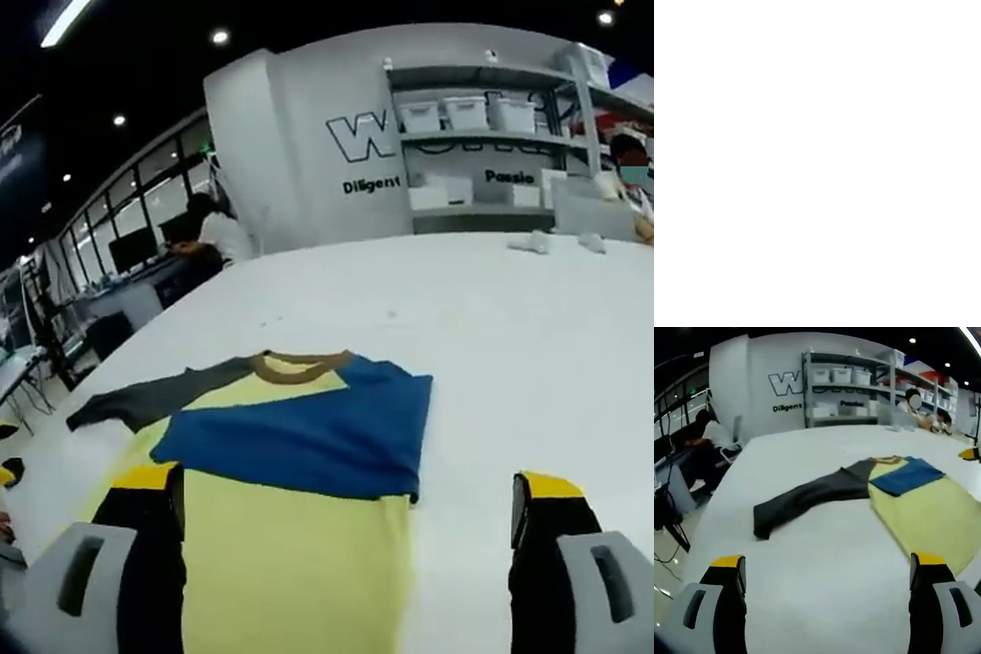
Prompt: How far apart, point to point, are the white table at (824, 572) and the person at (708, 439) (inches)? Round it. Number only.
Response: 80

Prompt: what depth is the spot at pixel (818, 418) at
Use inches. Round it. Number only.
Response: 76

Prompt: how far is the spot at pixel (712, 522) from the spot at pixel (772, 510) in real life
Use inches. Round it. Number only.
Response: 7

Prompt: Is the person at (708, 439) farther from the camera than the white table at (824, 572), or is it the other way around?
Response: person

